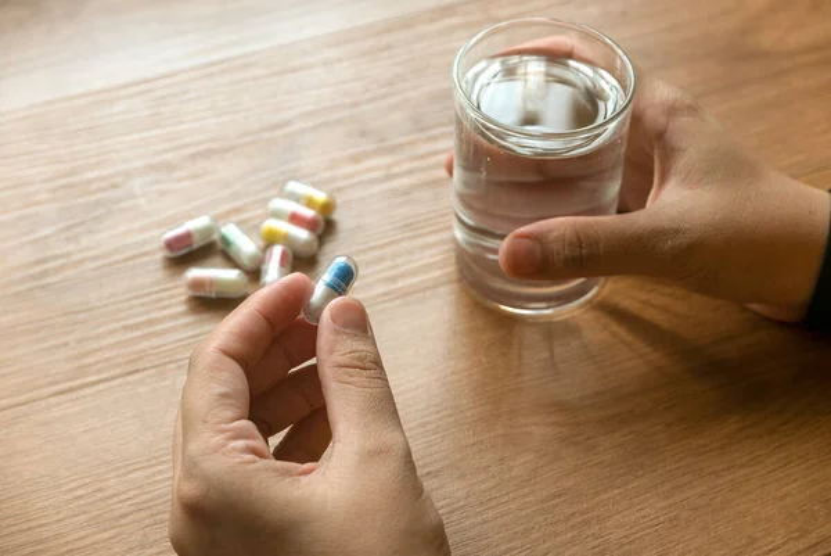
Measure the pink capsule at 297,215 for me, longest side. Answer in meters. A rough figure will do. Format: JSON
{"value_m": 0.02}
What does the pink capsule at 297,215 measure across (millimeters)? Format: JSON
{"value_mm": 7}
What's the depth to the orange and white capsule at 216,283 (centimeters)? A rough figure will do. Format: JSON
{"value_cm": 47}
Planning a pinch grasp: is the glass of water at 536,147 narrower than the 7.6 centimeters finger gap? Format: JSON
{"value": true}
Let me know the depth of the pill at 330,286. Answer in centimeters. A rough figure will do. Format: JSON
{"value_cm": 41}
